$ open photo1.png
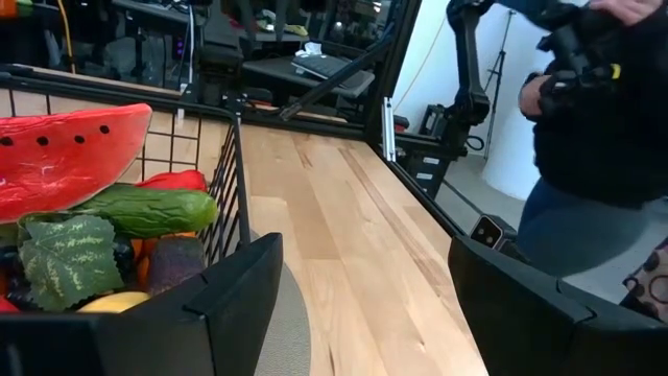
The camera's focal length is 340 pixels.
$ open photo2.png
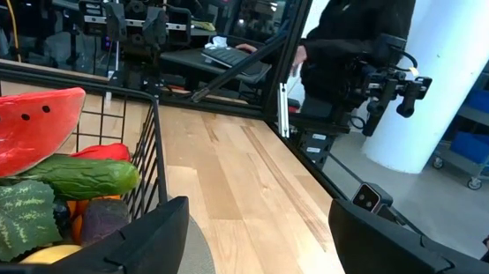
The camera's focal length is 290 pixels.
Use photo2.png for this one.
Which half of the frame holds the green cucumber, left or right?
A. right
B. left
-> B. left
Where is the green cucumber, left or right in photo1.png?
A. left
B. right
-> A. left
